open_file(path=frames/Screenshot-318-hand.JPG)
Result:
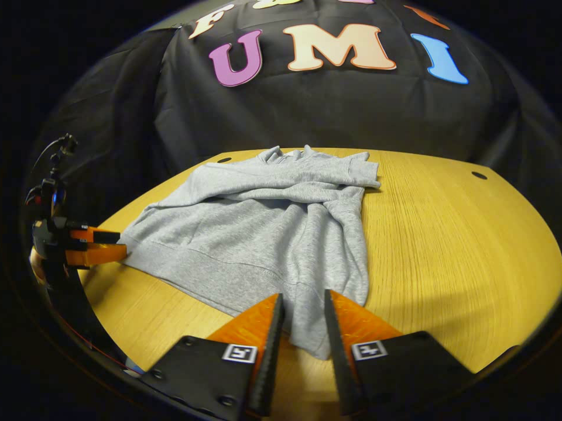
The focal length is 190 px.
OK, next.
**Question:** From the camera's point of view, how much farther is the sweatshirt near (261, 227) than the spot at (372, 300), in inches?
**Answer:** ~4.1 inches

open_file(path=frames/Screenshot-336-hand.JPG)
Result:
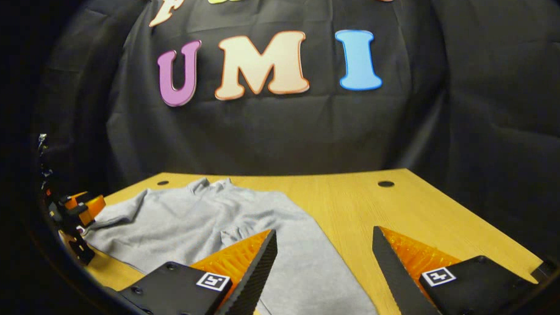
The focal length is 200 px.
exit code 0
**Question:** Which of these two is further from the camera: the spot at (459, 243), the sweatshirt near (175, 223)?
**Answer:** The sweatshirt near (175, 223)

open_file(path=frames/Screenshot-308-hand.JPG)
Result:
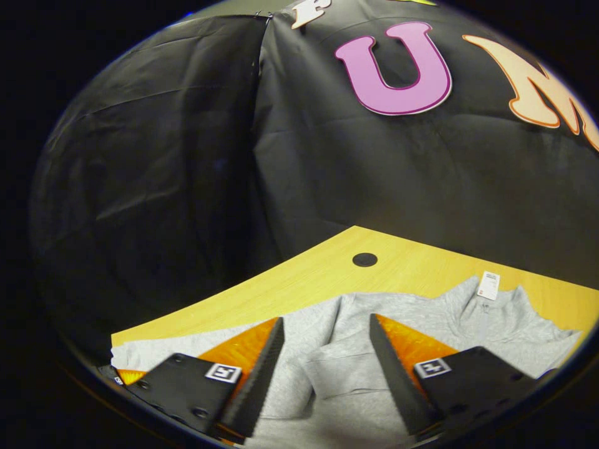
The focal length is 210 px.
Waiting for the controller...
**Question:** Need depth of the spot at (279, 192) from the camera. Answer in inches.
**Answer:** ~27.7 inches

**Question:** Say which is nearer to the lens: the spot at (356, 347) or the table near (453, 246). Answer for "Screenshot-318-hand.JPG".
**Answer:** The spot at (356, 347)

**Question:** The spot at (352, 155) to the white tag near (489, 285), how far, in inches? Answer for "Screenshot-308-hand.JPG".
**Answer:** ~17.7 inches

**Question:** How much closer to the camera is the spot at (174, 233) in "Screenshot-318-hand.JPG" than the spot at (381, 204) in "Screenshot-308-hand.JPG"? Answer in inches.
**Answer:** 8.3 inches

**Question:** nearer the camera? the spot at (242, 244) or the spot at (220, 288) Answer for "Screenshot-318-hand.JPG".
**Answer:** The spot at (220, 288)

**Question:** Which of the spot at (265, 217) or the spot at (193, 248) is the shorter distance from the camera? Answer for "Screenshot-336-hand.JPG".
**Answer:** The spot at (193, 248)

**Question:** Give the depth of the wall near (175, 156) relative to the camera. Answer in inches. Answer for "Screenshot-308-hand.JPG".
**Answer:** ~20.9 inches

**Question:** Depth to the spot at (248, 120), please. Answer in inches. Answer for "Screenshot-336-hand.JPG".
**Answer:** ~27.9 inches

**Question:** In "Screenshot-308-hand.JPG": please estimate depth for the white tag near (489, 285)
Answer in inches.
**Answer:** ~8.0 inches

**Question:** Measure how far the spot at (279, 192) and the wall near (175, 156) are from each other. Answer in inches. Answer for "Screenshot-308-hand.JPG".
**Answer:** ~16.0 inches

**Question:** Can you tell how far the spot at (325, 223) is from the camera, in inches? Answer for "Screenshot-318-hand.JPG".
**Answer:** ~8.5 inches

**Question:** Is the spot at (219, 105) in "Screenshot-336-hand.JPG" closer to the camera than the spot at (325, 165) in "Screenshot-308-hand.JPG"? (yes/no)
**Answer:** No

